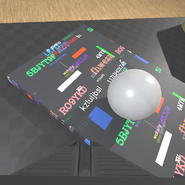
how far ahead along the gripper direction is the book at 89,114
2.2 cm.

